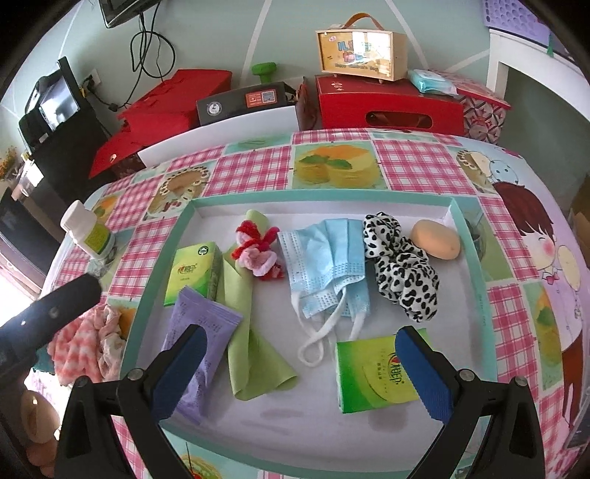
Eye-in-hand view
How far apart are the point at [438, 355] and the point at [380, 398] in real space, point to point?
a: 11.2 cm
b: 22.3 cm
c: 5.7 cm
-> c
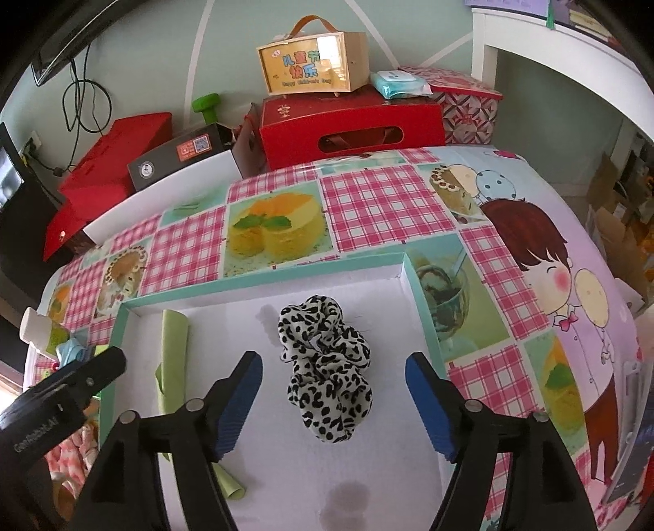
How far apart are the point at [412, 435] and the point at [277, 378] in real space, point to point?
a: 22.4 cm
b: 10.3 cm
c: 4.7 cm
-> b
